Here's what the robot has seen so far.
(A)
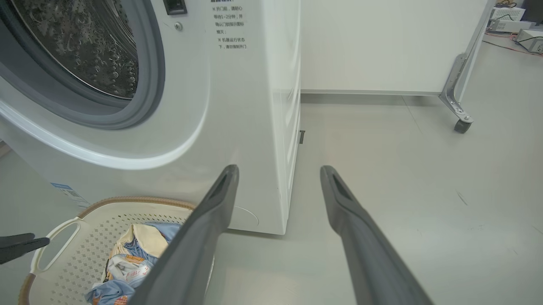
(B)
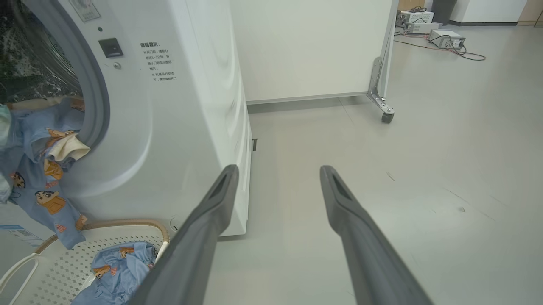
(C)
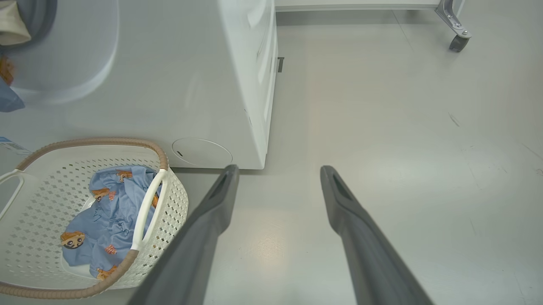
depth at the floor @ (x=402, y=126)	48 centimetres
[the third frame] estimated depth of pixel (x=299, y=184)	42 centimetres
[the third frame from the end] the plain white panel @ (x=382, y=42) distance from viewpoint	71 centimetres
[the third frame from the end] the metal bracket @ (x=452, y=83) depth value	76 centimetres
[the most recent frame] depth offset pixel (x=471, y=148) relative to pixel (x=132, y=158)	7 centimetres
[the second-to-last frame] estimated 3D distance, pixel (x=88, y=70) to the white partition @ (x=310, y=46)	74 centimetres
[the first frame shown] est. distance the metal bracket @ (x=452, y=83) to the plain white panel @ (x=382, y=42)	33 centimetres
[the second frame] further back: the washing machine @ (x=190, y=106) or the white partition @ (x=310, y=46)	the white partition
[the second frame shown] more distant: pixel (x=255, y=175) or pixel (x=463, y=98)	pixel (x=463, y=98)
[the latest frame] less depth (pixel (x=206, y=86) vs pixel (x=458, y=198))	pixel (x=206, y=86)
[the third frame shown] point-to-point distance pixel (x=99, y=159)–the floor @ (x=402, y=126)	63 centimetres
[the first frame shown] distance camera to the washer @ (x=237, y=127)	27 centimetres
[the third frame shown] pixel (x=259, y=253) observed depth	36 centimetres
